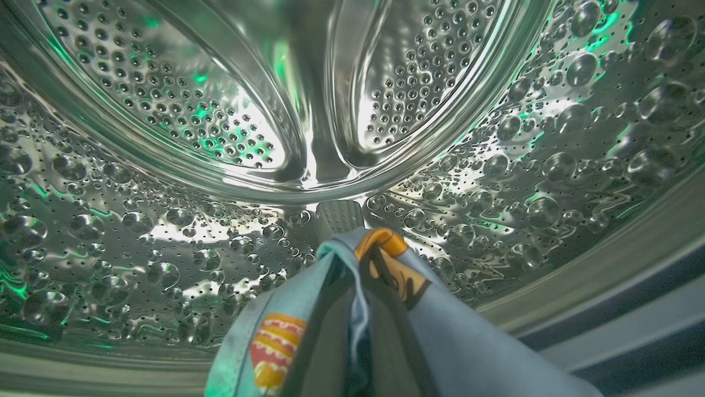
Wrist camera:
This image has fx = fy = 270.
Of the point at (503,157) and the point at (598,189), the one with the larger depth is the point at (503,157).
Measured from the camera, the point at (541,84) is 9.7 inches away.
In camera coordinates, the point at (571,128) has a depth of 8.7 inches.
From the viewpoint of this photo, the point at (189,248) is 11.2 inches away.
